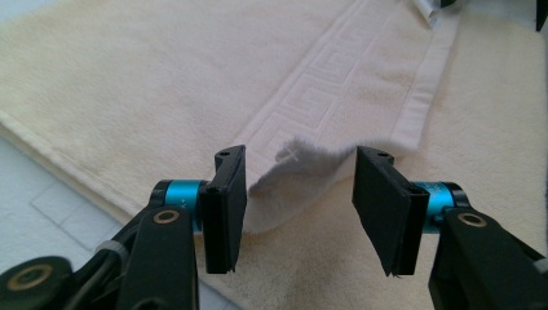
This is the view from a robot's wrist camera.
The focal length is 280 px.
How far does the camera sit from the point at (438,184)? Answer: Its depth is about 81mm.
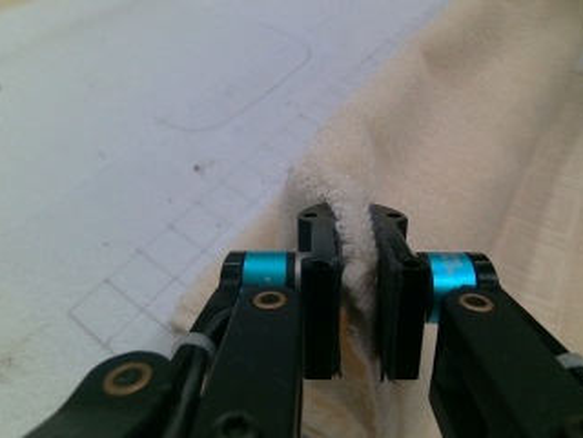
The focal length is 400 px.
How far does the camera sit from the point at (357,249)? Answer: Its depth is about 96mm.
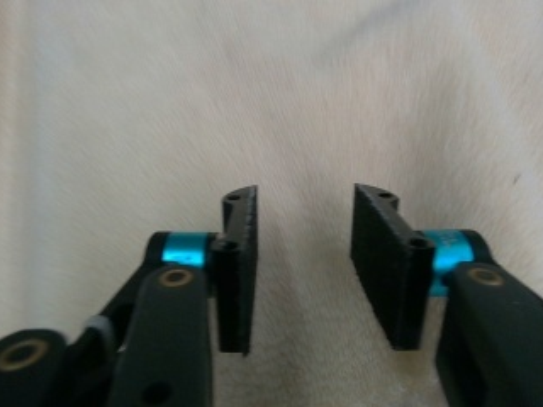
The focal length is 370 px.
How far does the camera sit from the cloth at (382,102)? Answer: Its depth is about 169mm.
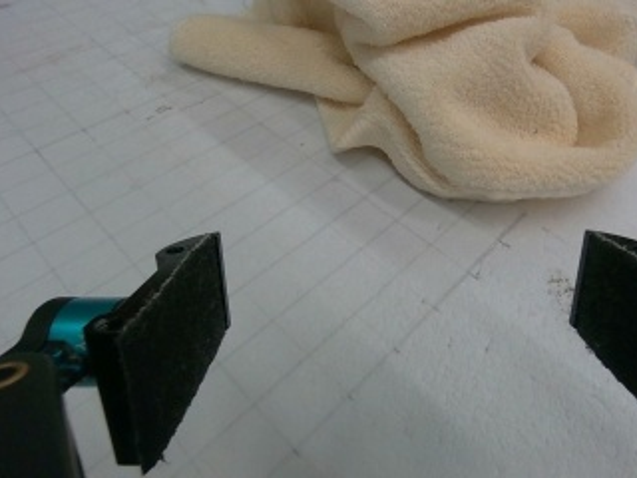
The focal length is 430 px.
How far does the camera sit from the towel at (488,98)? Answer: Its depth is about 185mm.
